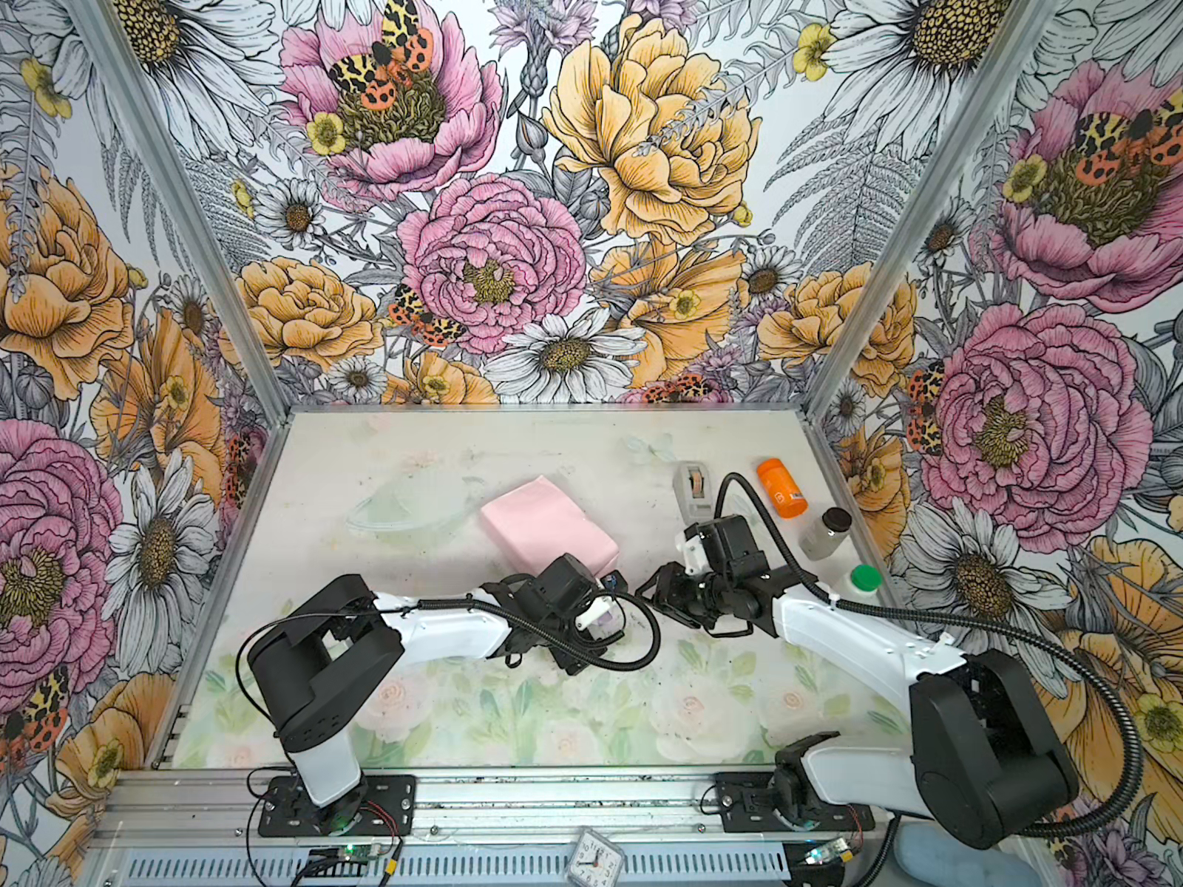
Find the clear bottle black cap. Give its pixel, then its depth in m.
(836, 519), 0.923 m
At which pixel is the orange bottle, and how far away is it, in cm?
(788, 500), 103.2 cm
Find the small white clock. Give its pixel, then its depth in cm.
(593, 860), 69.7 cm
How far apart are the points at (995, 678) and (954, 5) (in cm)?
86.0
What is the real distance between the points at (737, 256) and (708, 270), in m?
0.054
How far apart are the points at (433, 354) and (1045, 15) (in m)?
1.041
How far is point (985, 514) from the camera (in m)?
0.831
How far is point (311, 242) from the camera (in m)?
0.995
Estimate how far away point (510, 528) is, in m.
0.958
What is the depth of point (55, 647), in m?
0.676
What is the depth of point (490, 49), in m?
0.787
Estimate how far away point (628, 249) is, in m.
1.014
